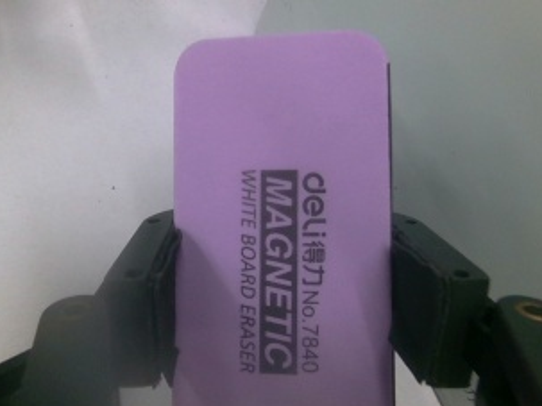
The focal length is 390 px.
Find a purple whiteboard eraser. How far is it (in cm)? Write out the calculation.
Location: (283, 151)
Edges: (181, 230), (389, 230)
Apparent size = 389 − 181 = 208 px
Actual size ≈ 4.3 cm
Distance = focal length × actual size / apparent size = 390 × 4.3 / 208 = 8.1 cm
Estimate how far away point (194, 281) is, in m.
0.083
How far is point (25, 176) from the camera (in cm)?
18.2
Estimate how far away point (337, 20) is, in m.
0.165
